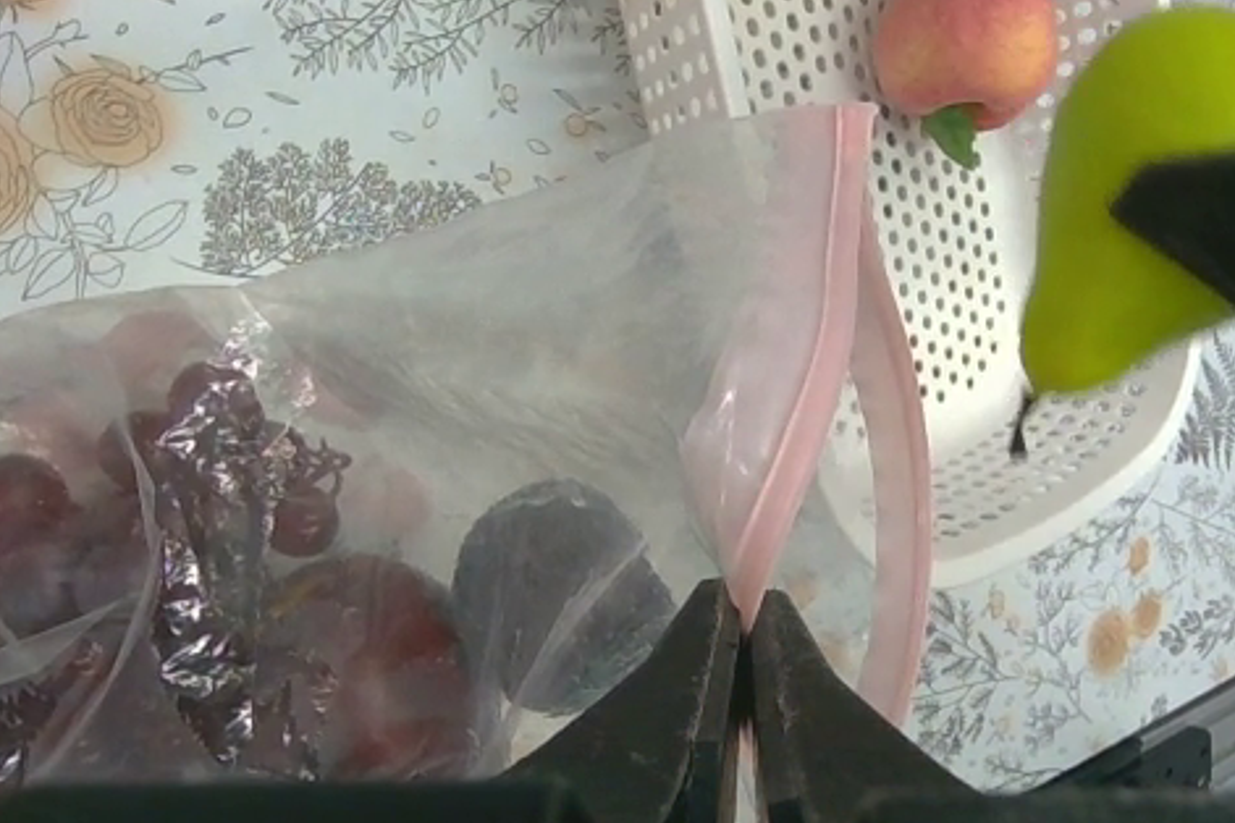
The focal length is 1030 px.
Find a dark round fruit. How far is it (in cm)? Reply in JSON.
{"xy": [14, 494], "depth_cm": 26.9}
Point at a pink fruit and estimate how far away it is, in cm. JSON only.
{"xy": [968, 30], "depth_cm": 39.8}
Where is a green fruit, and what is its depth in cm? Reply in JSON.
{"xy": [1189, 79], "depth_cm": 20.3}
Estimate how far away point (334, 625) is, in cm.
30.6
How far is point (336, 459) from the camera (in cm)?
31.4
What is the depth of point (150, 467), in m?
0.287
